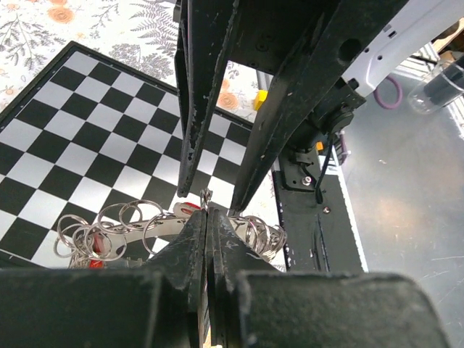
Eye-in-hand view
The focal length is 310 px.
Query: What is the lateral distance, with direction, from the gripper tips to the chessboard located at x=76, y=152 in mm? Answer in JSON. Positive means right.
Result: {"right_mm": -166}
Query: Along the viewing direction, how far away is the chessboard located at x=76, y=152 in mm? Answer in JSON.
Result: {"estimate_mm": 376}
